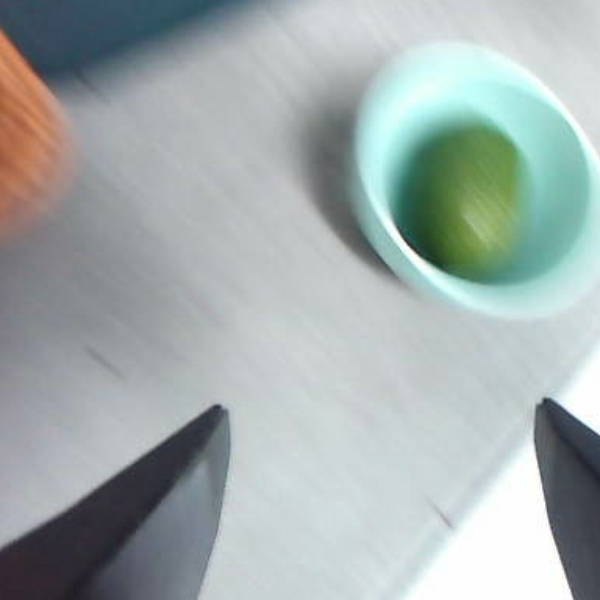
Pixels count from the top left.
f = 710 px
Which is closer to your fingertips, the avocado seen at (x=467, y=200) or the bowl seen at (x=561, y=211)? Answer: the avocado
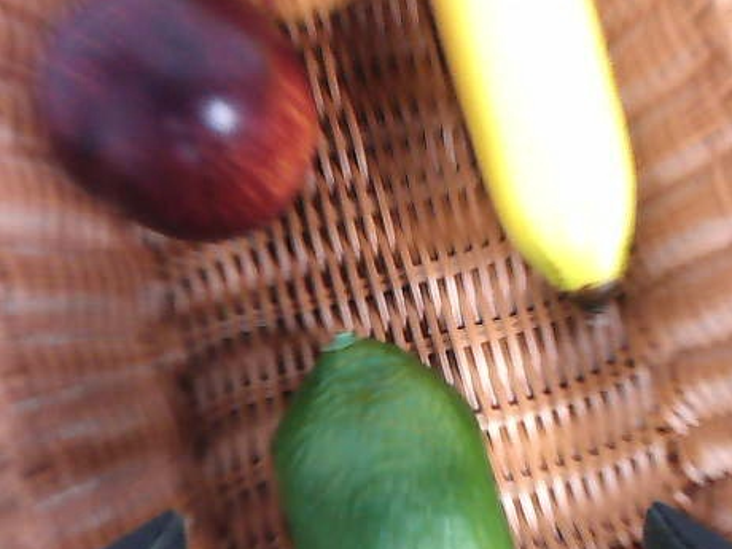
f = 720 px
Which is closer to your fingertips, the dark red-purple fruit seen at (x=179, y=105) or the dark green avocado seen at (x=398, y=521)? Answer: the dark green avocado
